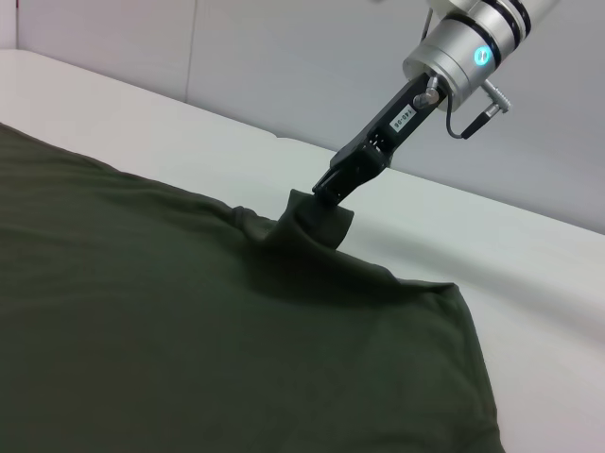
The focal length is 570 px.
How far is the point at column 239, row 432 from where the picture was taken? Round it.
about 0.32 m
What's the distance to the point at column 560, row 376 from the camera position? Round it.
about 0.44 m
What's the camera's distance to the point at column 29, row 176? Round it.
about 0.58 m
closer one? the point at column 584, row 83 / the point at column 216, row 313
the point at column 216, row 313
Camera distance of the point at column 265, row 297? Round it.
about 0.45 m
